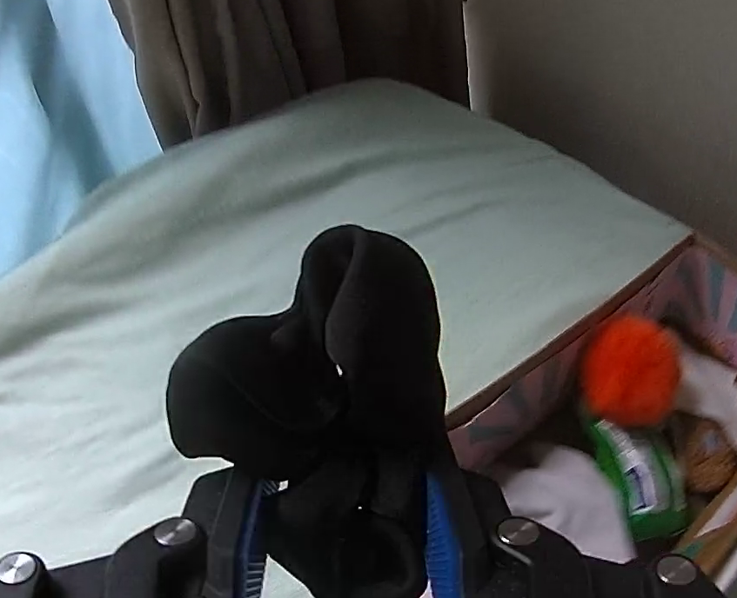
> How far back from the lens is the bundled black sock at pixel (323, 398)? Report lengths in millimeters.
~104 millimeters.
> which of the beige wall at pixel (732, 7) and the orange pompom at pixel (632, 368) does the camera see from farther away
The beige wall.
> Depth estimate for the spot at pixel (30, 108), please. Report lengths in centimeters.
~69.8 centimeters.
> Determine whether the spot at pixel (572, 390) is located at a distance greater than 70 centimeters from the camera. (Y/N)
N.
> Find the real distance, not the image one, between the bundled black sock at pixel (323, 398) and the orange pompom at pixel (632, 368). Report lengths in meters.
~0.258 meters.
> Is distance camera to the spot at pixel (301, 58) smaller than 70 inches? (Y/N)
Y.
